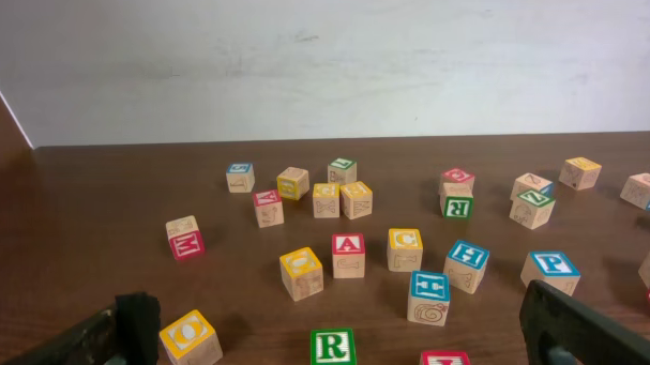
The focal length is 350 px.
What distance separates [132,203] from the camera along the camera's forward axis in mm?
464

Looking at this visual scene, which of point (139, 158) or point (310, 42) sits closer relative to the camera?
point (310, 42)

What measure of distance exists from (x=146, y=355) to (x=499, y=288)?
1.014 ft

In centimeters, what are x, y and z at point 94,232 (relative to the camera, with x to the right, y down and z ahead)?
(-27.2, 6.0, 41.1)

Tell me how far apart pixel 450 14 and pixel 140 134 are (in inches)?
22.07

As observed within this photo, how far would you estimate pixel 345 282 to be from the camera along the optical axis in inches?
12.92

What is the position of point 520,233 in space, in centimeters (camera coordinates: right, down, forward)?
(21.7, 5.7, 37.9)

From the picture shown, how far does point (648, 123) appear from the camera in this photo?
1.970 feet

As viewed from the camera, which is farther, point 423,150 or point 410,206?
point 423,150

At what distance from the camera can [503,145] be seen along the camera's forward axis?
0.580m

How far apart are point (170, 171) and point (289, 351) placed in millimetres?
376

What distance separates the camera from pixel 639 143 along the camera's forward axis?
1.850ft

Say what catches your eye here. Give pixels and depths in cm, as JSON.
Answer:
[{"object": "block", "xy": [348, 253], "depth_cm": 31.7}]

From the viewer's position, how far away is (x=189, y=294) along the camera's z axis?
322mm

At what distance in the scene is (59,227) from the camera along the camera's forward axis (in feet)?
1.393

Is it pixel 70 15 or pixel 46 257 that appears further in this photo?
pixel 70 15

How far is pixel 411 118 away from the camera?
60.6cm

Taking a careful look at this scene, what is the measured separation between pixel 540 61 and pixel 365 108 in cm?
28.8
